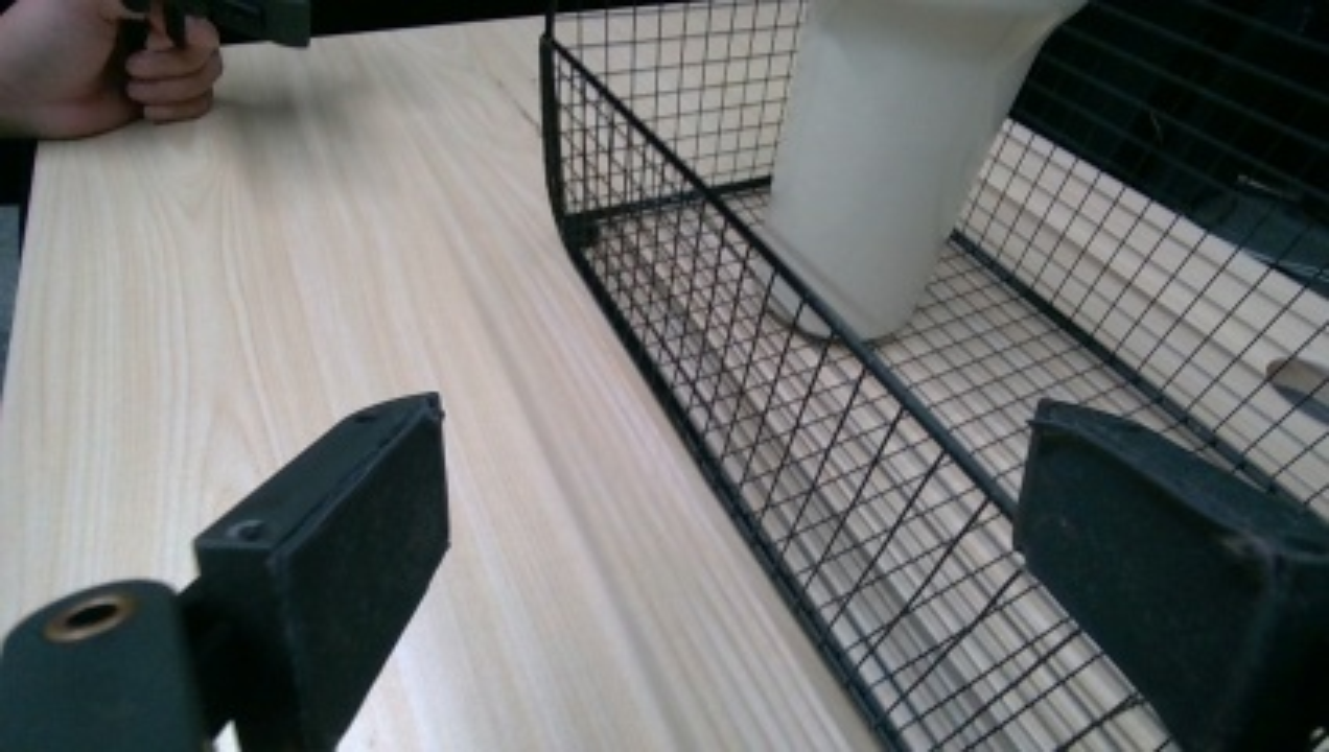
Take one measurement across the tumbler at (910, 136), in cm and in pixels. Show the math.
True size ≈ 7.7 cm
Opposite edges: (794, 72), (976, 172)
Size in the image = sqrt((976 - 794)^2 + (172 - 72)^2) = 208 px
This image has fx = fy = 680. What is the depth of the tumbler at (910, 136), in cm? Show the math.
Depth = focal length * true size / size in the image = 680 * 7.7 / 208 = 25.2 cm
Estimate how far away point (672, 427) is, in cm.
27.3
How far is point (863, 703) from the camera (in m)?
0.20
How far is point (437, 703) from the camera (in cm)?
19.4
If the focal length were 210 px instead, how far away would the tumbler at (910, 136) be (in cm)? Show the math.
Depth = focal length * true size / size in the image = 210 * 7.7 / 208 = 7.8 cm
